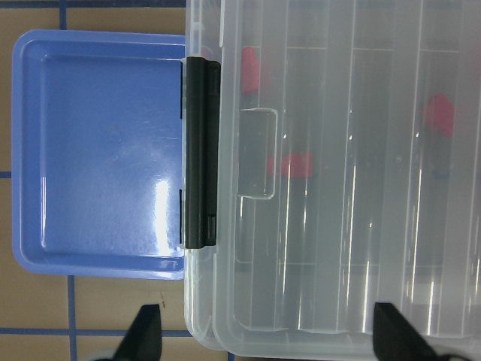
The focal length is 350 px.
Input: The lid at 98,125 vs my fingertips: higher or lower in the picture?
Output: Higher
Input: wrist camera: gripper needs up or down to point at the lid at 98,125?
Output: Up
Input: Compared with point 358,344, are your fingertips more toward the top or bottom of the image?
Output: Top
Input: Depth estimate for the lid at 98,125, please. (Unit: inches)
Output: 19.5 in
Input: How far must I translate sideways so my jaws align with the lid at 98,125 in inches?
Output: 8.6 in left
